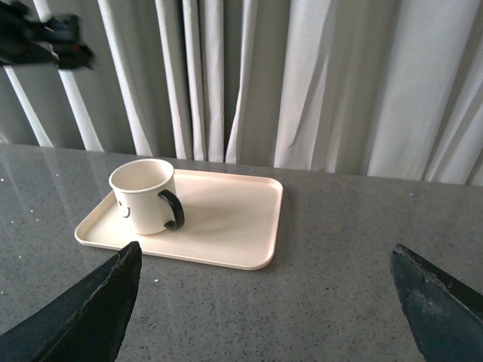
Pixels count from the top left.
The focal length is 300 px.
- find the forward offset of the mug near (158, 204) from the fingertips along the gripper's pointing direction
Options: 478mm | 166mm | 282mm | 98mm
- 282mm
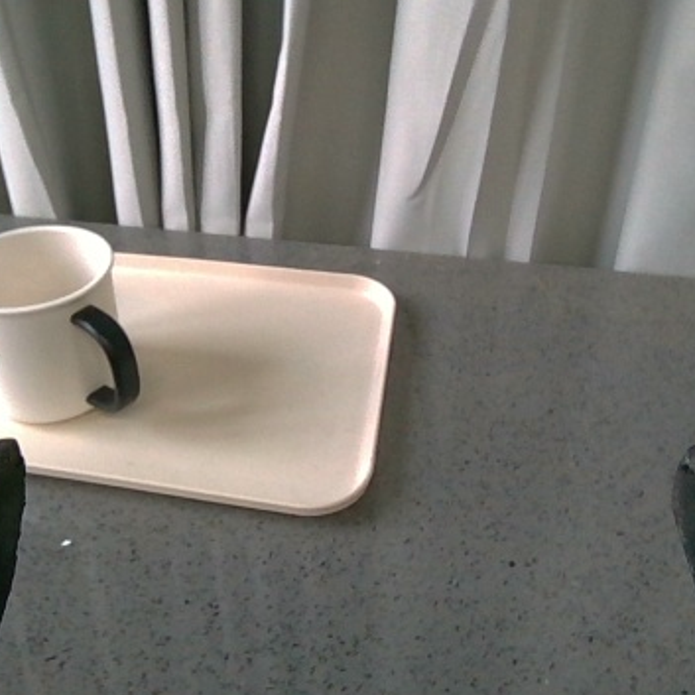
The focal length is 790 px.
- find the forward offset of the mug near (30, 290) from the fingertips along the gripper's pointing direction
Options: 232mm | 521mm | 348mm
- 348mm
